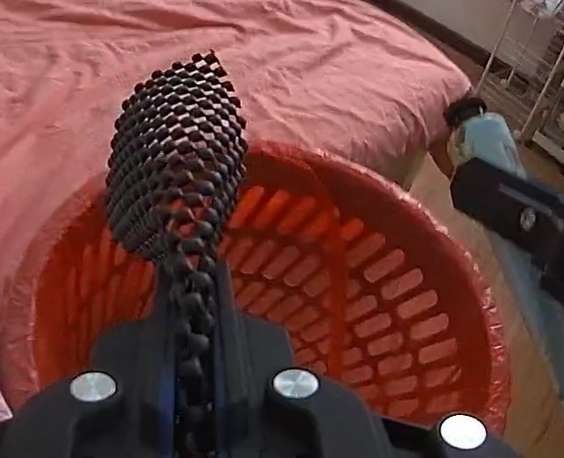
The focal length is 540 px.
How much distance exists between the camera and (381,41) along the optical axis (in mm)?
1055

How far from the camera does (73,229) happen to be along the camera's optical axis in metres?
0.279

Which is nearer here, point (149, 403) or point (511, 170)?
point (149, 403)

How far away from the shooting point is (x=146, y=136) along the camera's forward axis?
13.6 centimetres

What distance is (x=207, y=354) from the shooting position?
9.9 cm

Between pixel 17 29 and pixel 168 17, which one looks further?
pixel 168 17

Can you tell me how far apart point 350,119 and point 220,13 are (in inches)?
15.10

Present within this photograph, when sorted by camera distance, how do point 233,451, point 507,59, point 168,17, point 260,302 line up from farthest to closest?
point 507,59
point 168,17
point 260,302
point 233,451

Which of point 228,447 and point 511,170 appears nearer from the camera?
point 228,447

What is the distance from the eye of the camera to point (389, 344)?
1.266ft

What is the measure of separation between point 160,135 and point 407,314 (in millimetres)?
275

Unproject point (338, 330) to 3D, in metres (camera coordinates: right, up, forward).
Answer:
(0.045, -0.080, 0.420)

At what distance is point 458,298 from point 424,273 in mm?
33

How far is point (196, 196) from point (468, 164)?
0.090 metres

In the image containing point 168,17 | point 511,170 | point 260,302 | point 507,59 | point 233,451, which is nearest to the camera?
point 233,451

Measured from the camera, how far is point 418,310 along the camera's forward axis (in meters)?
0.358

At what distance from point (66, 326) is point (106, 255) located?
0.057 meters

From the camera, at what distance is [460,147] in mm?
174

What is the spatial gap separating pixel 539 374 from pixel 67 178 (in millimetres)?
1124

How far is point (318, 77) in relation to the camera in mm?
891

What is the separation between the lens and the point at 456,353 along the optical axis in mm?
320

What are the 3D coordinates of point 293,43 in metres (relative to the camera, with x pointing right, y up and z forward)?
(0.027, 0.339, 0.954)

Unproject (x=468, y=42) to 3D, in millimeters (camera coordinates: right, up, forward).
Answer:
(870, 803, 2236)
